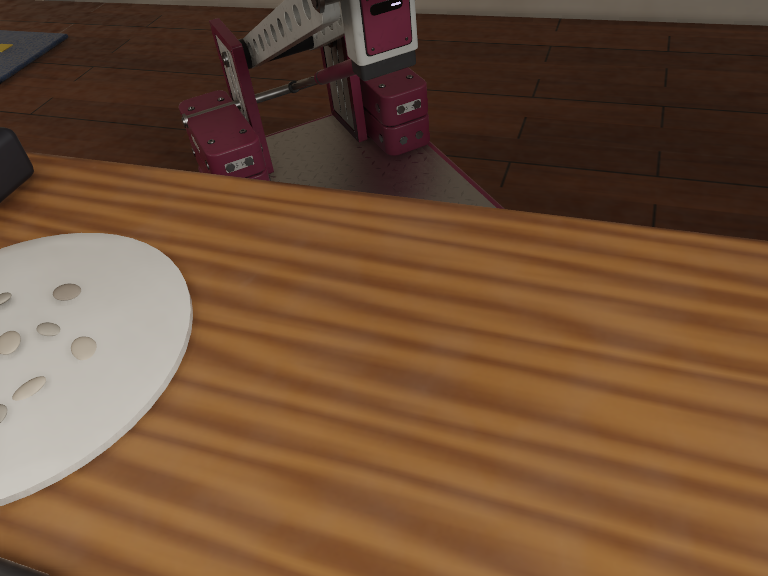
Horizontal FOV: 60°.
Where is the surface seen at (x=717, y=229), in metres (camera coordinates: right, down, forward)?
(0.830, -0.146, 1.668)

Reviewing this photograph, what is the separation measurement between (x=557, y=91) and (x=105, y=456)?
6.943 feet

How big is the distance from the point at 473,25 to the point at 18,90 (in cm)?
183.1

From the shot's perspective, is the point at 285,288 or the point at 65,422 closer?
the point at 65,422

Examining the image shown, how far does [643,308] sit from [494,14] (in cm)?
254.7

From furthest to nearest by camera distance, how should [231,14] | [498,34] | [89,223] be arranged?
1. [231,14]
2. [498,34]
3. [89,223]

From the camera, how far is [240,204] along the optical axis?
59.4 centimetres

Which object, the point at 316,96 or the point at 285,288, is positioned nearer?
the point at 285,288

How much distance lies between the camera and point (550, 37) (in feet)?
8.329

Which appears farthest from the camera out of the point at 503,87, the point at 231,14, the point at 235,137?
the point at 231,14

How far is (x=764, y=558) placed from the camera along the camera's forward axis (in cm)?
33.1

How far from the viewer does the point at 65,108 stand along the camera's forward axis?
8.223 ft

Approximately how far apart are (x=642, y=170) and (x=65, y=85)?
85.96 inches

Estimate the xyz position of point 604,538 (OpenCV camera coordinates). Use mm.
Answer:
(114, 130, 346)

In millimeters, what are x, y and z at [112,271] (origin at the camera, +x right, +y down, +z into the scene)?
(-214, -13, 528)

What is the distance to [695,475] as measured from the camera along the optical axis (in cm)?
36.7

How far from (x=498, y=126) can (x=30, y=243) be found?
5.736 ft

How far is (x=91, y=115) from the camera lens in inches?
96.24

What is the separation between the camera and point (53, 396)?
1.443ft

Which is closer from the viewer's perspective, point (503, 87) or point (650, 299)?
point (650, 299)

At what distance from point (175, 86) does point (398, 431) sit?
8.015 feet

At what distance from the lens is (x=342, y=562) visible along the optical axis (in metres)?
0.351

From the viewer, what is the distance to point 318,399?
0.429 m
